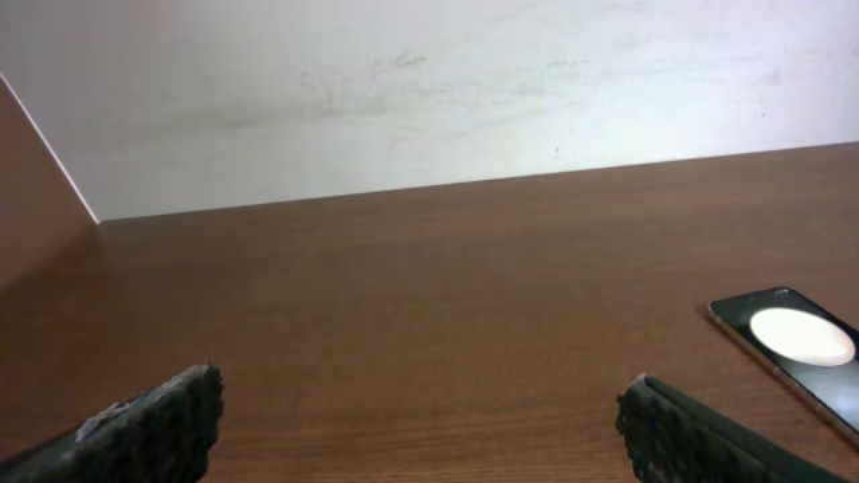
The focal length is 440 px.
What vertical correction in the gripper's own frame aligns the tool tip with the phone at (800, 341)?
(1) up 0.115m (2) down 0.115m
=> (2)
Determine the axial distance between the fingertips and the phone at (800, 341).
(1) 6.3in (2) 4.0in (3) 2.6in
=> (1)
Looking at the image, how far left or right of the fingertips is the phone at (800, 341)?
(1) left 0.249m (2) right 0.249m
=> (2)
